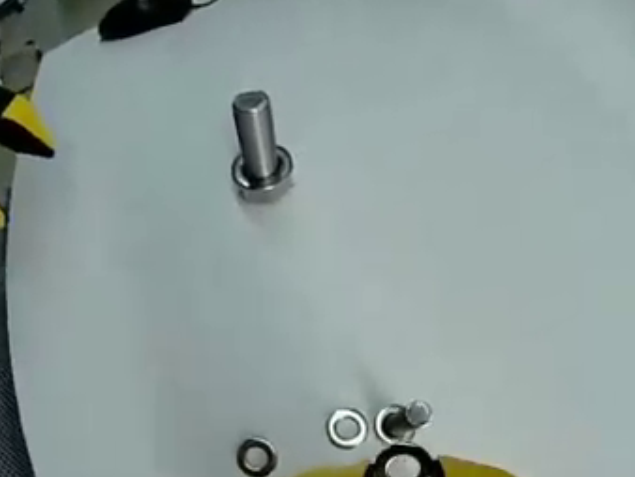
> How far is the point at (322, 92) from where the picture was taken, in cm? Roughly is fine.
29 centimetres
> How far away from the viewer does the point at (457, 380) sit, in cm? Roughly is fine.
18 centimetres
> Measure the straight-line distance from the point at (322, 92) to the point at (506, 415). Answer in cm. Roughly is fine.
25 centimetres
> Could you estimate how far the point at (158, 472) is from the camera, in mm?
161 millimetres
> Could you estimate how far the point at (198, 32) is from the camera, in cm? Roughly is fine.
35 centimetres
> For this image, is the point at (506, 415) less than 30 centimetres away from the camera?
yep
